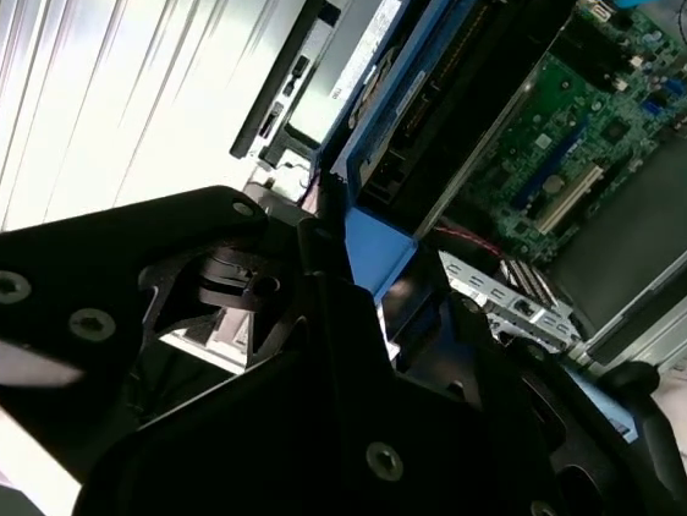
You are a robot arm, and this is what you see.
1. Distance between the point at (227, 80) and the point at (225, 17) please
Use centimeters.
Estimated: 5.5 cm.
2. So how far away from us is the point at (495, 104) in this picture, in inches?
I'd estimate 5.2 in.
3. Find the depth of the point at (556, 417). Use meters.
Approximately 0.105 m.
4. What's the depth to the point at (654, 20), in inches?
16.8 in.
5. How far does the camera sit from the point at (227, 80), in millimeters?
The depth is 469 mm.
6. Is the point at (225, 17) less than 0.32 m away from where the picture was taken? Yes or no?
No
